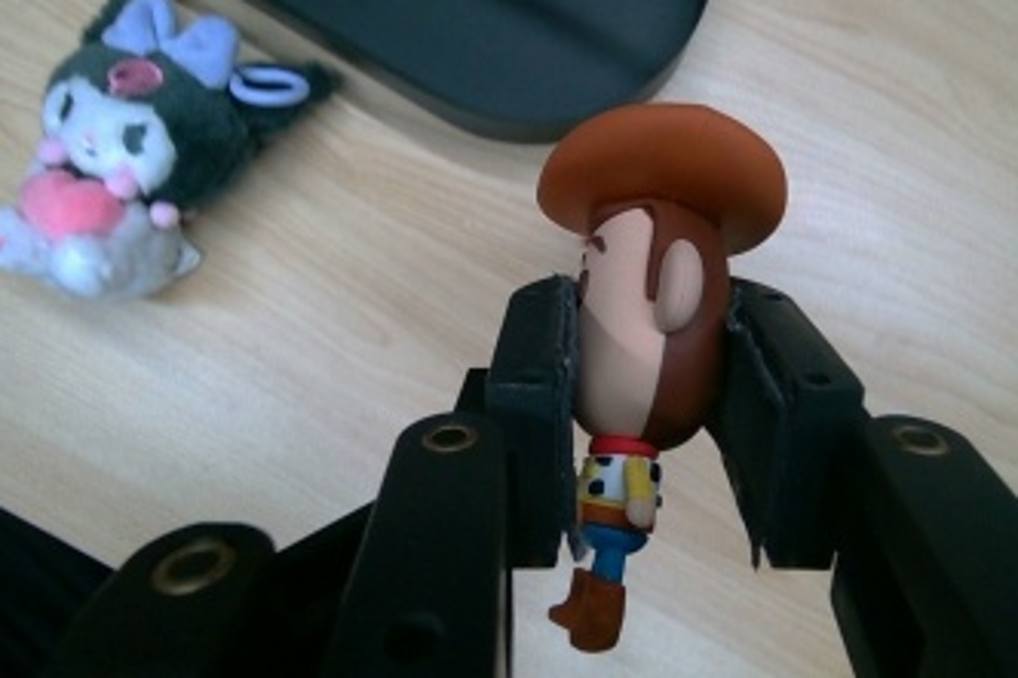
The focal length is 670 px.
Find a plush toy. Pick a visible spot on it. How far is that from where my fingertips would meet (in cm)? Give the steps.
Where the fingertips would meet: pixel (643, 348), depth ≈ 11.2 cm
Plush toy: pixel (160, 115), depth ≈ 23.7 cm
Forward = object depth − fingertip depth = 23.7 − 11.2 = 12.5 cm
Right of the fingertips ≈ -16.3 cm
Down from the fingertips ≈ -7.6 cm
Distance = √(forward² + right² + down²) = √(12.5² + (-16.3)² + (-7.6)²) = 21.9 cm
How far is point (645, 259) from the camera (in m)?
0.096
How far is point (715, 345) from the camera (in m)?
0.095
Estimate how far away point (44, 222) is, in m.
0.228
